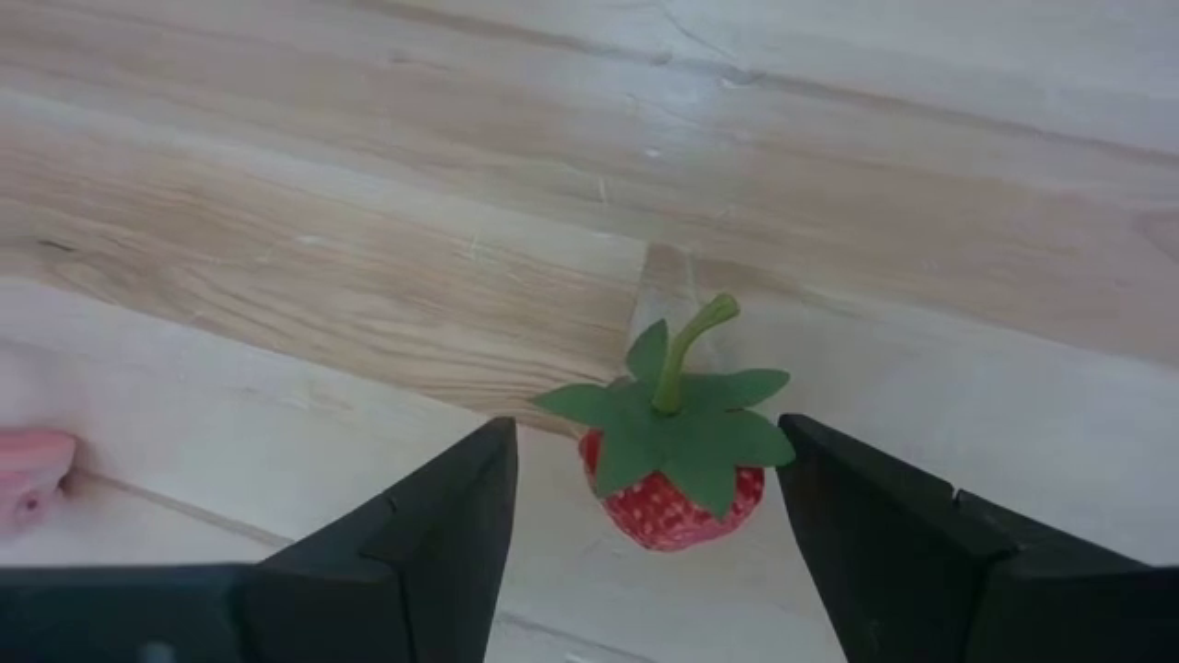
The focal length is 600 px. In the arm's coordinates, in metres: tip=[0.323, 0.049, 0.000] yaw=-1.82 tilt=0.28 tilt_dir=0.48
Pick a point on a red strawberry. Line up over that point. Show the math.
Red strawberry: at (671, 476)
Spot straight below the gripper: (649, 436)
Error right in the image ≈ 0.005 m
Error up in the image ≈ 0.000 m
Image right, in the arm's axes = (cos(yaw), sin(yaw)) = (cos(-1.82), sin(-1.82)) = (-0.247, -0.969)
Image up, in the arm's axes = (-sin(yaw), cos(yaw)) = (0.969, -0.247)
Move = error right * image right + error up * image up = 0.005 * (-0.247, -0.969) + 0.000 * (0.969, -0.247) = (-0.001, -0.005) m
New position = tip + move = (0.323, 0.049) + (-0.001, -0.005) = (0.322, 0.044) m
Length of the move = sqrt((-0.001)^2 + (-0.005)^2) = 0.005 m
Lined up already (within 0.02 m)? 0.005 < 0.02, so yes
